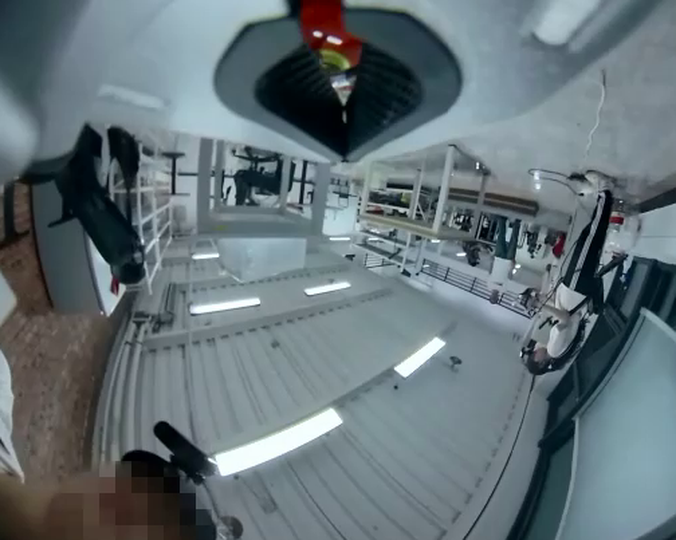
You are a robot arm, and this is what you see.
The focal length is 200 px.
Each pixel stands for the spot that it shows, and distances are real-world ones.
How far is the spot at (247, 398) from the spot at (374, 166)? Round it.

approx. 3.5 metres

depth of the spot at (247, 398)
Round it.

approx. 2.1 metres

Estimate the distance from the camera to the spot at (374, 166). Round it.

approx. 2.7 metres

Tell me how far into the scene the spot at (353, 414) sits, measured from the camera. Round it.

approx. 2.1 metres

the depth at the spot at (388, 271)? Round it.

approx. 5.5 metres

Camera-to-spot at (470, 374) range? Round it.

approx. 2.6 metres

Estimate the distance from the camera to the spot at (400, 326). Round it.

approx. 3.8 metres

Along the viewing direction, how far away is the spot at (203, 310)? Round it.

approx. 2.9 metres

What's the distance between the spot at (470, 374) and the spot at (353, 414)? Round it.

approx. 2.0 metres

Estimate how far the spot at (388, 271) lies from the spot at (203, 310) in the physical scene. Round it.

approx. 4.4 metres

